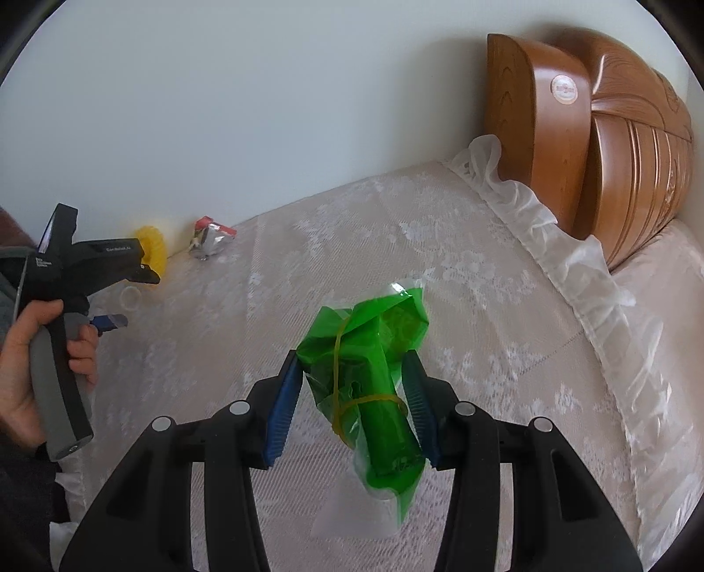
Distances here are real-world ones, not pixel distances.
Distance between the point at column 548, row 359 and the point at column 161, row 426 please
235mm
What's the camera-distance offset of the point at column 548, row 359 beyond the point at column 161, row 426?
103mm
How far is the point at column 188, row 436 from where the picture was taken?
64mm
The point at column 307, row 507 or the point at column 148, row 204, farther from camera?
the point at column 148, row 204
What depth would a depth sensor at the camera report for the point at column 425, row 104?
270mm
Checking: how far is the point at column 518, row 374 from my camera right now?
165mm
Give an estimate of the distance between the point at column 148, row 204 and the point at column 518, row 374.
435mm
